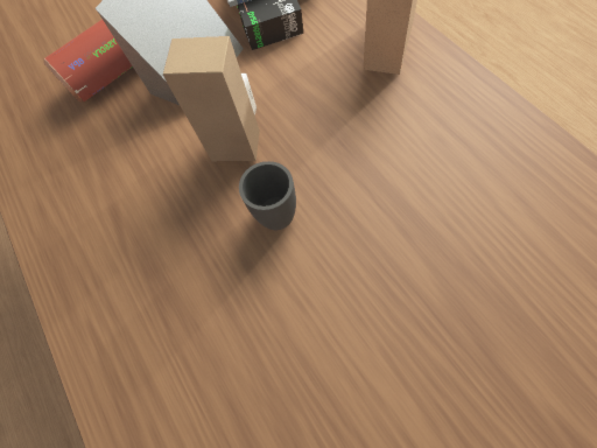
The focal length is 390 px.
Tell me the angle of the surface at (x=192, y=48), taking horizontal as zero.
0°
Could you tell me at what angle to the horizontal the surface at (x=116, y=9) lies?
59°
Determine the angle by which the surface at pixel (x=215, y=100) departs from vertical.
0°
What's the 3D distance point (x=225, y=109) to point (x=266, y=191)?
9.9 cm
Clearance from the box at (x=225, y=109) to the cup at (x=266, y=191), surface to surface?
5.1 cm
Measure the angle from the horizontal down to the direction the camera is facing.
66°
